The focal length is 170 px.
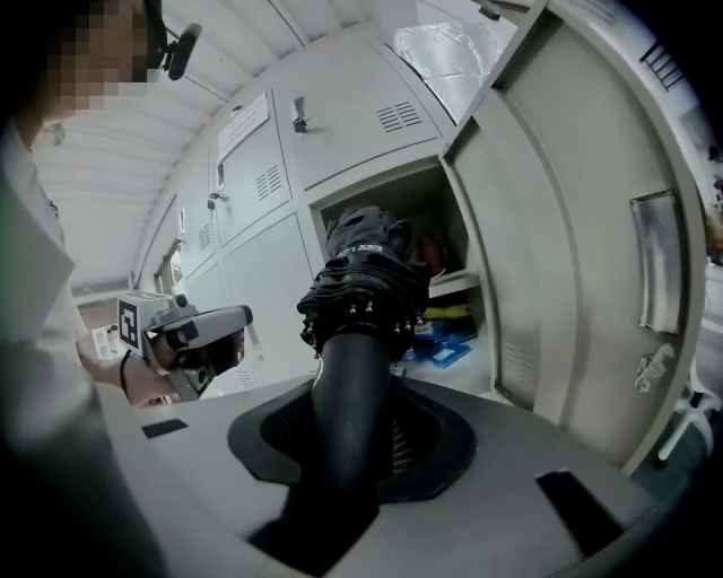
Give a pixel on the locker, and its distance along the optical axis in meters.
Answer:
(440, 220), 0.547 meters

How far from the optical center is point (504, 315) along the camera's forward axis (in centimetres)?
20.8

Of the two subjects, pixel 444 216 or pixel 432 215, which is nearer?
pixel 444 216

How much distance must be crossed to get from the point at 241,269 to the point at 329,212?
252mm

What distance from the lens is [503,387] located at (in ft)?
0.736

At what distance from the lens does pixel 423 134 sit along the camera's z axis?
22.1 cm

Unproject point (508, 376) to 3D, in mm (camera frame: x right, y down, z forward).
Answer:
(249, 150, 210)

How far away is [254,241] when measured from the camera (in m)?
0.341

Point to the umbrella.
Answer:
(364,283)

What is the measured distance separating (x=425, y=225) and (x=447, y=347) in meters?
0.433

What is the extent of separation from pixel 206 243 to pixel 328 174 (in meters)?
0.433

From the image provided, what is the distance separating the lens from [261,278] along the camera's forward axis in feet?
1.137

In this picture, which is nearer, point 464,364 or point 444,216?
point 464,364

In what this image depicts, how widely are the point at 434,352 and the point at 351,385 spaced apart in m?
0.439

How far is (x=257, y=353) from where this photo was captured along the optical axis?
386mm

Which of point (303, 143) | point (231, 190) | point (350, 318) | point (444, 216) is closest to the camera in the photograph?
point (350, 318)

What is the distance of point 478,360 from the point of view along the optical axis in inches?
13.72

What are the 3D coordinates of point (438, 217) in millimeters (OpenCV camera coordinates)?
(284, -250, 552)

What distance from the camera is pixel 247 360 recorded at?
403mm
